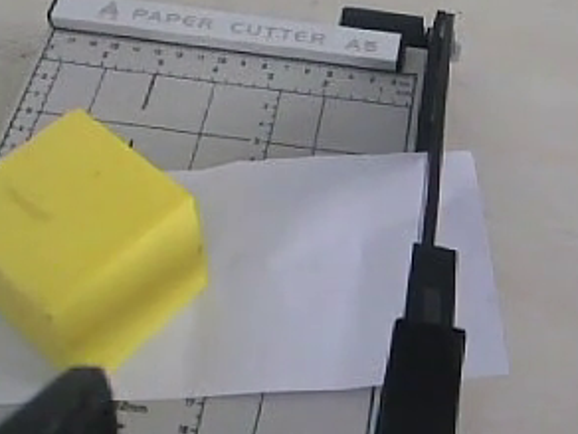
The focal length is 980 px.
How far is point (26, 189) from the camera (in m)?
0.333
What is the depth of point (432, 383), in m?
0.248
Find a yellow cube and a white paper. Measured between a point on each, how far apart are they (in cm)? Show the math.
Yellow cube: at (76, 236), depth ≈ 32.2 cm
White paper: at (309, 236), depth ≈ 39.3 cm
Offset across the image ≈ 7.2 cm
Depth offset = 39.3 - 32.2 = 7.1 cm
Straight-line distance = sqrt(offset across the image^2 + depth offset^2) = sqrt(7.2^2 + 7.1^2) = 10.1 cm
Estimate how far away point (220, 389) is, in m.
0.356
